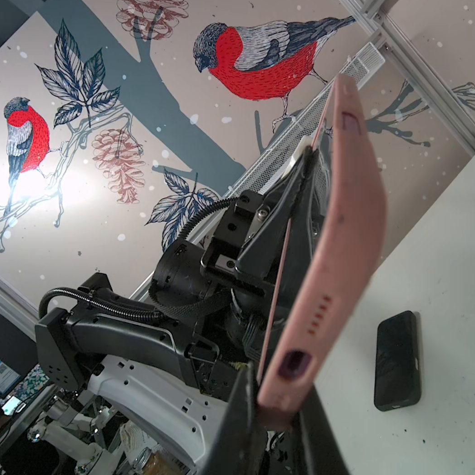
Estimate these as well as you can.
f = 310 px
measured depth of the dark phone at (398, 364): 18.5 in.
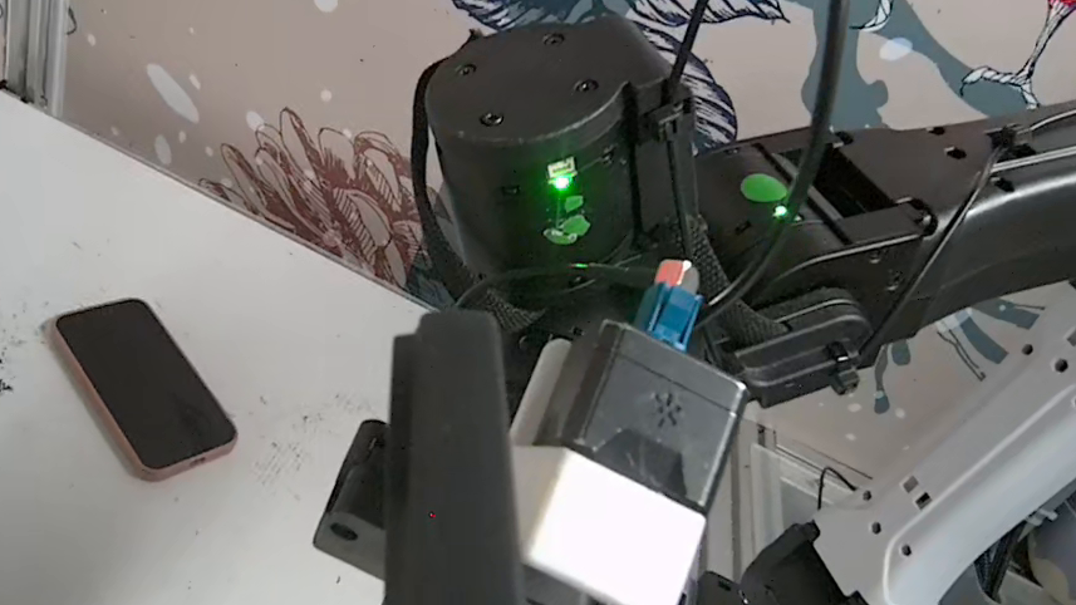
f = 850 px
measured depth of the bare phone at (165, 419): 22.9 in.
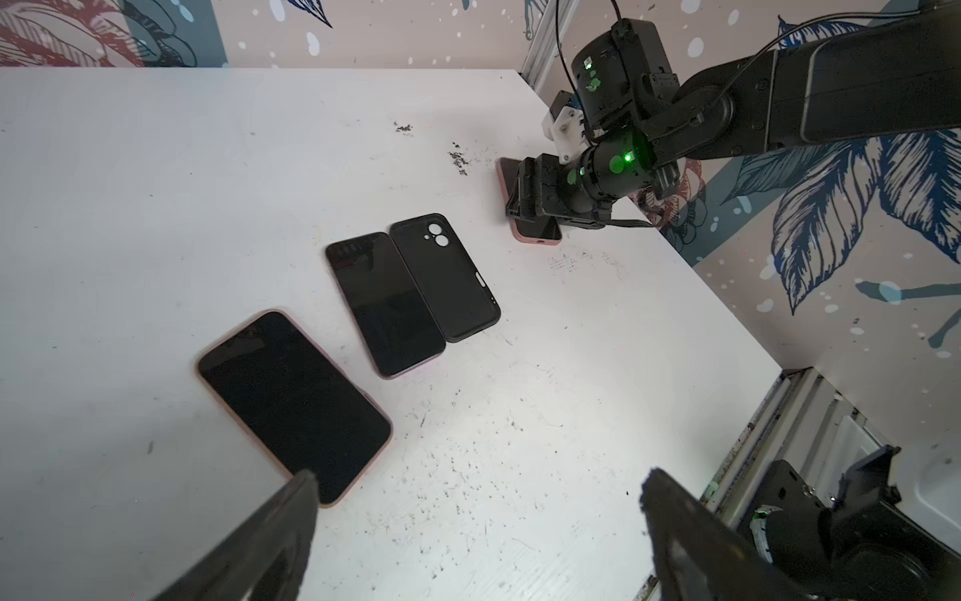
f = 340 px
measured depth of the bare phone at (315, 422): 10.4 in.
